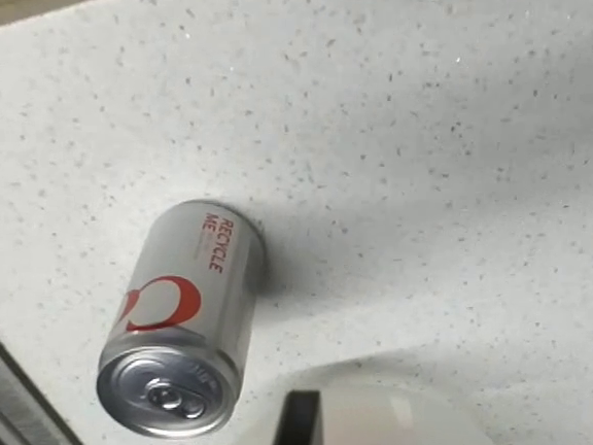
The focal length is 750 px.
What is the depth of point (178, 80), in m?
0.321
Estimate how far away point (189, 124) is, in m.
0.334
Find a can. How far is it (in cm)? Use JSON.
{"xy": [177, 341], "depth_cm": 28.6}
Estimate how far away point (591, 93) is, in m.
0.328
